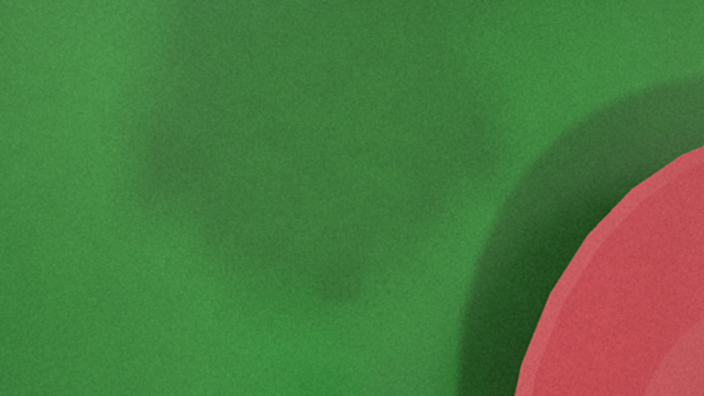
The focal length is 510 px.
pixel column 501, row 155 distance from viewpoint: 13 cm
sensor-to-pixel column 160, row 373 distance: 11 cm
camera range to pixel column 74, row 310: 11 cm
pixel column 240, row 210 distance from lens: 12 cm
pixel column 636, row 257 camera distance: 11 cm
